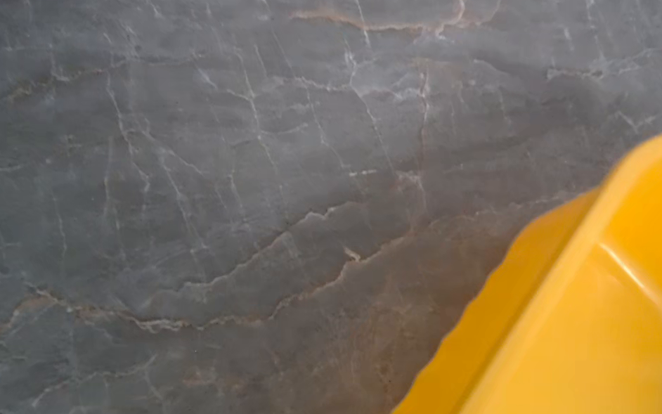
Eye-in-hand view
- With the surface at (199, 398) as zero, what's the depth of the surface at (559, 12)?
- Roughly 8.0 cm
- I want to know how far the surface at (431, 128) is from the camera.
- Roughly 19.5 cm
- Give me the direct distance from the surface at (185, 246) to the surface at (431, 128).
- Roughly 10.6 cm
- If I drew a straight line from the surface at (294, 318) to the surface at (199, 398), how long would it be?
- Roughly 3.9 cm
